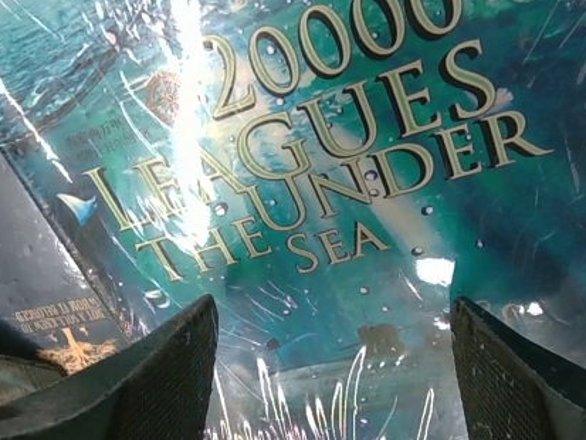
The teal book near (356, 145) sits 13 cm from the camera.
A string stretched from the teal book near (356, 145) to the spot at pixel (97, 435) would measure 8 cm.
Taking depth into account, the spot at pixel (273, 280) and the spot at pixel (532, 393) are 8 cm apart.
